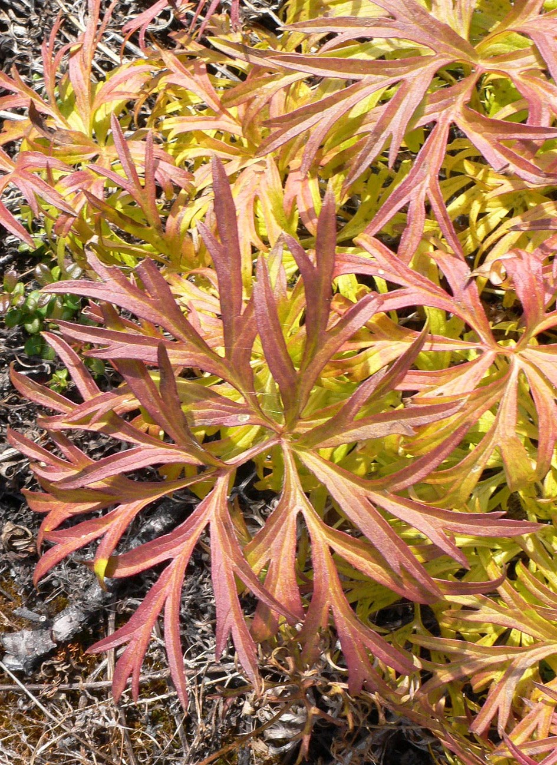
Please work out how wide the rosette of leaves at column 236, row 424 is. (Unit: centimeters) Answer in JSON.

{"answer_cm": 13.5}

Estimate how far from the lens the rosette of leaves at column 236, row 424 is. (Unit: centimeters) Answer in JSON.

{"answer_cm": 25.3}

